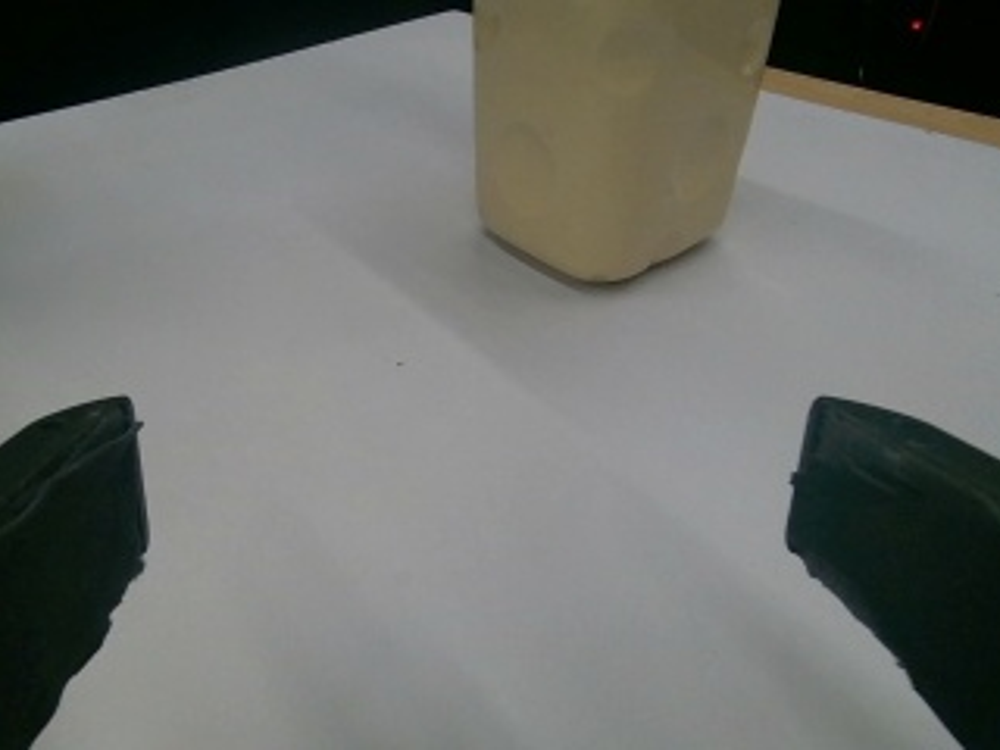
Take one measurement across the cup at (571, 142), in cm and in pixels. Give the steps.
Real span ≈ 9.6 cm
Edge pixels: (476, 142), (745, 142)
Span in the image = 745 − 476 = 269 px
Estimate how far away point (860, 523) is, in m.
0.077
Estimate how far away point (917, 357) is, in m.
0.215
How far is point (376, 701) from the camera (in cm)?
14.7
